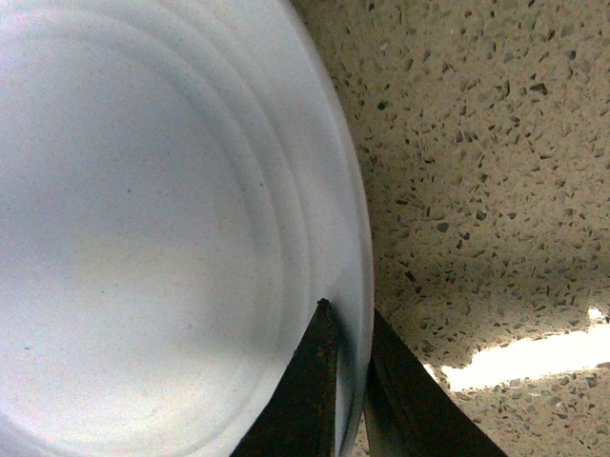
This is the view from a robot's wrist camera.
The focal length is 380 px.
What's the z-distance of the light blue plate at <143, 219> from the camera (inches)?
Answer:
About 4.6 inches
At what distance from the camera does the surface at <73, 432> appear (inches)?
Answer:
About 5.5 inches
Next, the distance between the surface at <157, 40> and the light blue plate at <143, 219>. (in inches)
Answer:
About 2.0 inches
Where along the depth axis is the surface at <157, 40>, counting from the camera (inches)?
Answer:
About 4.2 inches
